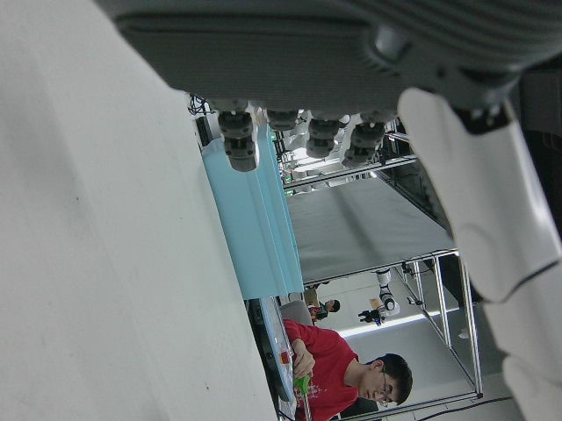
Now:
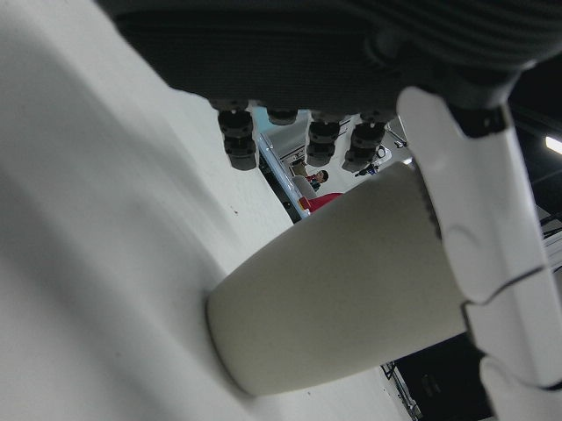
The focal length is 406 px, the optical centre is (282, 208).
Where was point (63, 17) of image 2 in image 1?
[144, 278]
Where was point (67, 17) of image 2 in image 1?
[145, 276]
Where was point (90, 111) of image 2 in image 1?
[138, 345]
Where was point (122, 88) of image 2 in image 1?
[161, 312]
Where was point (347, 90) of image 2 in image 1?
on the gripper
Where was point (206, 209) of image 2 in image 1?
[185, 392]
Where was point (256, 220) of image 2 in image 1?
[225, 388]
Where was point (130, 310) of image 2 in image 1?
out of view
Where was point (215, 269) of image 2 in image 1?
out of view
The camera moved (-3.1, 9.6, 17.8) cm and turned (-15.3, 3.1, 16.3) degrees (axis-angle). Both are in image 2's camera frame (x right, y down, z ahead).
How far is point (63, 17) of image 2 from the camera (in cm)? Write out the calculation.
Same point in image 1: (144, 278)
Lens distortion: small
Without the rotation = (144, 278) rotated by (15.3, -3.1, -16.3) degrees = (133, 209)
Disparity in y = 209 - 17 = 192 px
Pixels from centre = 209 - 208 = 1 px
Depth = (focal length · move down - pixels from centre · move ahead) / disparity = (406 · 9.6 - 1 · 17.8) / 192 = (3897.6 - 17.8) / 192 = 3879.8 / 192 = 20.2 cm
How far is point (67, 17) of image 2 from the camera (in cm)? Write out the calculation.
Same point in image 1: (145, 276)
Lens distortion: small
Without the rotation = (145, 276) rotated by (15.3, -3.1, -16.3) degrees = (133, 207)
Disparity in y = 207 - 17 = 190 px
Pixels from centre = 207 - 208 = -1 px
Depth = (focal length · move down - pixels from centre · move ahead) / disparity = (406 · 9.6 - (-1) · 17.8) / 190 = (3897.6 - (-17.8)) / 190 = 3915.4 / 190 = 20.6 cm
